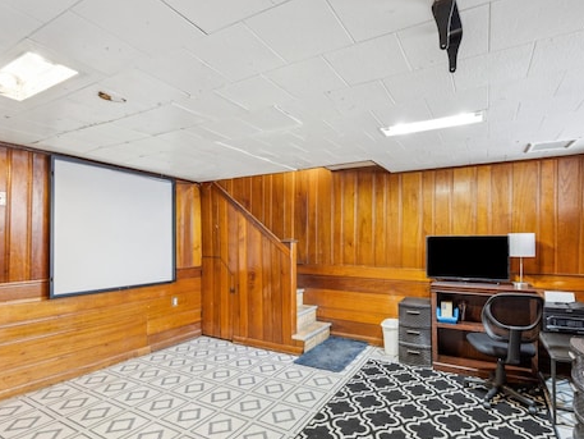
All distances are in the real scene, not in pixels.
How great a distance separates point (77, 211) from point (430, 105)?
3727mm

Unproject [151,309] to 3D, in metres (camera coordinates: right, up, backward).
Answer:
(-1.85, -1.21, -4.41)

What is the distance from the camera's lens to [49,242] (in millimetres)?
3531

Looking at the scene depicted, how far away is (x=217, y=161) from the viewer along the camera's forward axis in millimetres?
3854

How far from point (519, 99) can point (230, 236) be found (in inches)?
153

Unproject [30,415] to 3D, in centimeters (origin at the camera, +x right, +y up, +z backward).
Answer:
(-222, -168, -290)

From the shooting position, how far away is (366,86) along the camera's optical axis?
6.18 feet

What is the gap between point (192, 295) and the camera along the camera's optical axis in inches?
196

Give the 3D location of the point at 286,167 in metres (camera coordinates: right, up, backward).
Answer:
(-0.04, 0.67, -4.11)

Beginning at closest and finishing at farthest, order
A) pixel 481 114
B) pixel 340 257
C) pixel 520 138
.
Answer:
pixel 481 114
pixel 520 138
pixel 340 257

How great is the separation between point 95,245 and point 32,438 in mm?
1900

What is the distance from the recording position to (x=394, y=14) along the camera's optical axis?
127 cm

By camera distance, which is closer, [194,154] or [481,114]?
[481,114]

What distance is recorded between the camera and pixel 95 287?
12.5ft

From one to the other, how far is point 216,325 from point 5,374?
2.30 meters

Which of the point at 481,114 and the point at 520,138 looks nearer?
the point at 481,114

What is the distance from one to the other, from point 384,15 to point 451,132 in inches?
65.8

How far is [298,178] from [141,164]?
2109mm

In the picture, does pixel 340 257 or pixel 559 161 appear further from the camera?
pixel 340 257

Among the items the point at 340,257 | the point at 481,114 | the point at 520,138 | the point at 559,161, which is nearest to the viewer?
the point at 481,114

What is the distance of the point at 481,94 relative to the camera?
1.92 metres

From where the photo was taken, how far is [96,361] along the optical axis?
3.83 metres

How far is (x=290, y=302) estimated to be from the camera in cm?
418
